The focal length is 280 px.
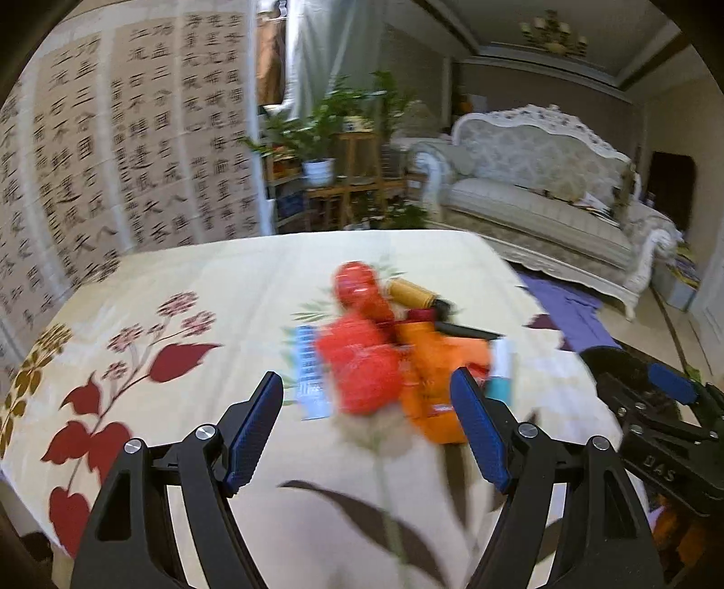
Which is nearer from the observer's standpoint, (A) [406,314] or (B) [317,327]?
(A) [406,314]

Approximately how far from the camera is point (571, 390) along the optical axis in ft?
0.623

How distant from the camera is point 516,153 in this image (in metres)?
1.689

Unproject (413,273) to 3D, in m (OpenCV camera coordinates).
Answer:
(0.061, -0.039, 0.349)

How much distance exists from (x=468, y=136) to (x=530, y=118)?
0.588 metres

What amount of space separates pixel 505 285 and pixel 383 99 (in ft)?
4.334

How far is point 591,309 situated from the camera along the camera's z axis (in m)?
1.252

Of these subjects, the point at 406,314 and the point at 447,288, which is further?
the point at 447,288

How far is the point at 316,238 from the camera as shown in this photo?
1.455 ft

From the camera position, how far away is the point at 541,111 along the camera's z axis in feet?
4.969

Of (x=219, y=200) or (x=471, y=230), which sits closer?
(x=219, y=200)

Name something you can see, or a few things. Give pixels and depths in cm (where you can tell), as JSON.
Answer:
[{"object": "flowered tabletop", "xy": [189, 289], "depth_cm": 32.4}, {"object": "ornate white sofa", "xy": [538, 190]}]

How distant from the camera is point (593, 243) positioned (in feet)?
3.797

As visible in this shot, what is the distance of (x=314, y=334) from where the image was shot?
0.242 m

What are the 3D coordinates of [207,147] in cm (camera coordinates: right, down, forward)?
(-60.7, -59.9, 80.8)

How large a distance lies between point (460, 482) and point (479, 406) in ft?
0.326

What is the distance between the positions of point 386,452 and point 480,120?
2543 millimetres

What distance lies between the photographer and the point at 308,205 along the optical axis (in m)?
1.630
